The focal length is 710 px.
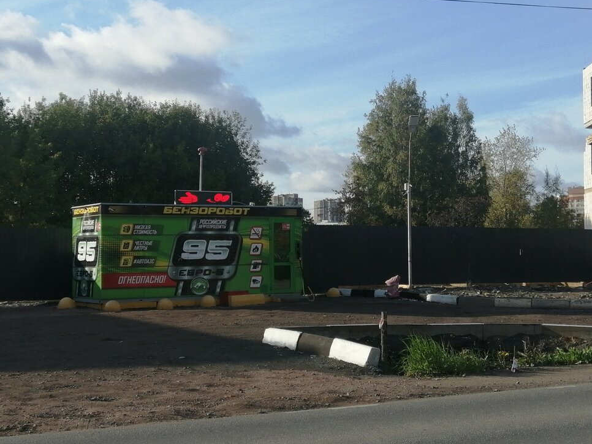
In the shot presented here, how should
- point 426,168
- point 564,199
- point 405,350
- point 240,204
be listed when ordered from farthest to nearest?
point 564,199 → point 426,168 → point 240,204 → point 405,350

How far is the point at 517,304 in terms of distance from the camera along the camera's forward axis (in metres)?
19.8

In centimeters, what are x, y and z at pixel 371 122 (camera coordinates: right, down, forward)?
(589, -779, 5564)

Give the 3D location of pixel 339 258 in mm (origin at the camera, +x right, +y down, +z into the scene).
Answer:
(1553, 1322, 25526)

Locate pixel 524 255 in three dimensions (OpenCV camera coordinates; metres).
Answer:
(9.27, 1.34, 28.78)

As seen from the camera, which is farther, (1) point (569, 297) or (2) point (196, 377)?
(1) point (569, 297)

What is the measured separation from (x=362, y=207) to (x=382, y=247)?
28497 millimetres

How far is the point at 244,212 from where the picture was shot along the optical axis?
793 inches

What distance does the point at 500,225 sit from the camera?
57.1 meters

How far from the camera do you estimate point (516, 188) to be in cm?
5763

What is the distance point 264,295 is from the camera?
20430mm

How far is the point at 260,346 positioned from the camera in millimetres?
12853

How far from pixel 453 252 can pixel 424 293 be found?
205 inches

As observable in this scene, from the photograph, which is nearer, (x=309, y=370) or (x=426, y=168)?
(x=309, y=370)

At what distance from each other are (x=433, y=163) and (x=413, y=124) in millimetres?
28528

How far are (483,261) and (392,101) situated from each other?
94.9ft

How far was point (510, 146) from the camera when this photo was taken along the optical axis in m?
60.8

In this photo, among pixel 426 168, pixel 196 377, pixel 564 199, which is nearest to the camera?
pixel 196 377

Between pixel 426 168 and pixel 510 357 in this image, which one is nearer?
pixel 510 357

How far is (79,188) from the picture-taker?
38836mm

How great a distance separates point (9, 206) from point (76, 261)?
1583 cm

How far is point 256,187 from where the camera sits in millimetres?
46014

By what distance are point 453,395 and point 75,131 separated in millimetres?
34043
